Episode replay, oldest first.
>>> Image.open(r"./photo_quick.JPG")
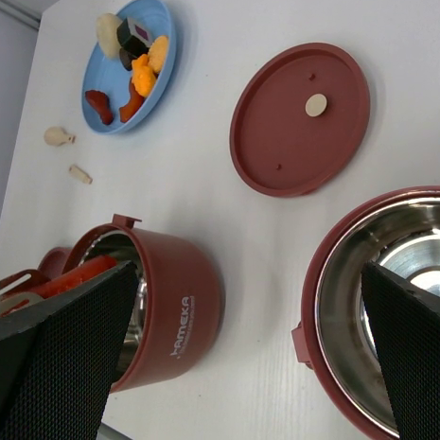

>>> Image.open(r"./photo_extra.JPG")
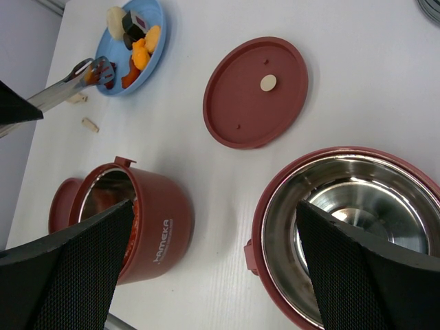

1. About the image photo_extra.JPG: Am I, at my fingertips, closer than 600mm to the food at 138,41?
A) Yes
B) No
A) Yes
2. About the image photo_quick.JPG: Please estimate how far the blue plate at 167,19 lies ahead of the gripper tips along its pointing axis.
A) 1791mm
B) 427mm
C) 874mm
B) 427mm
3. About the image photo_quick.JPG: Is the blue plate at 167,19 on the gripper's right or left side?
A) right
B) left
B) left
